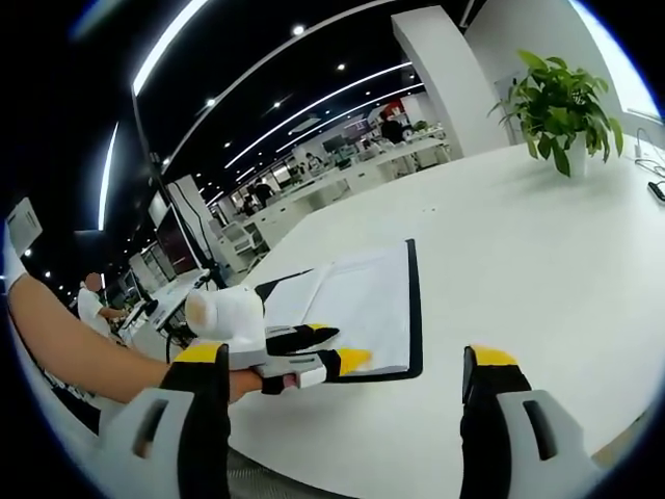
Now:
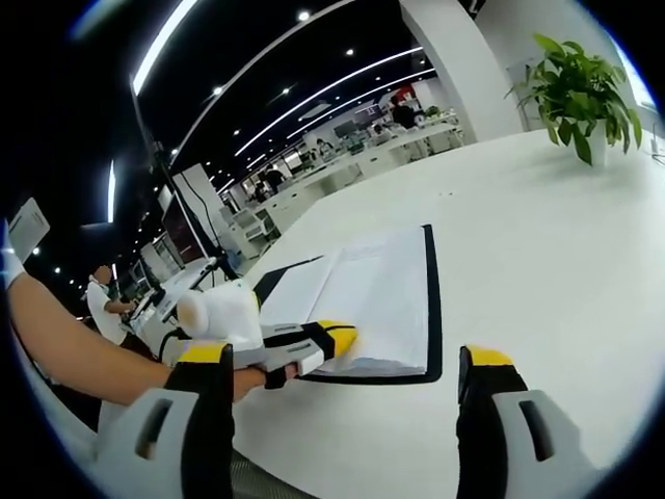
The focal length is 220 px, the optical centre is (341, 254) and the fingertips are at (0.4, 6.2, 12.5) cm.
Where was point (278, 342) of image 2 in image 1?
[280, 350]
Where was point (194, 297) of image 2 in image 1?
[204, 296]
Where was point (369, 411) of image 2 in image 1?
[360, 407]
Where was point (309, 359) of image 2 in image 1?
[310, 372]
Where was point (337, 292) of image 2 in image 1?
[327, 303]
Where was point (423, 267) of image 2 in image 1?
[406, 278]
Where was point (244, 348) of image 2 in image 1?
[246, 350]
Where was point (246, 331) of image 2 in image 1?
[251, 332]
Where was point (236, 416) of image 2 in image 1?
[233, 417]
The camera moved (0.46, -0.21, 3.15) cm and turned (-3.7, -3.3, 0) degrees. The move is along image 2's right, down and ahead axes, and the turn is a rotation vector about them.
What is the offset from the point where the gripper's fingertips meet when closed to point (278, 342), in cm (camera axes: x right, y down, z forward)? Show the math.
Same point in image 1: (280, 350)
Lens distortion: too large to triangulate
Estimated depth ≈ 22.1 cm
Right of the camera ≈ -6.8 cm
Down from the camera ≈ 9.7 cm
From the fingertips = (right, down, depth) − fingertips = (-6.8, 9.7, 22.1) − (0.4, 6.2, 12.5) = (-7.2, 3.5, 9.6) cm
Between the fingers? no
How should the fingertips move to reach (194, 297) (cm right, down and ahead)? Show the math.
Same point in image 1: (204, 296)
Lens distortion: too large to triangulate
Estimated depth ≈ 13.9 cm
Right of the camera ≈ -11.2 cm
Down from the camera ≈ 3.3 cm
From the fingertips = (right, down, depth) − fingertips = (-11.2, 3.3, 13.9) − (0.4, 6.2, 12.5) = (-11.6, -2.9, 1.4) cm
Between the fingers? no
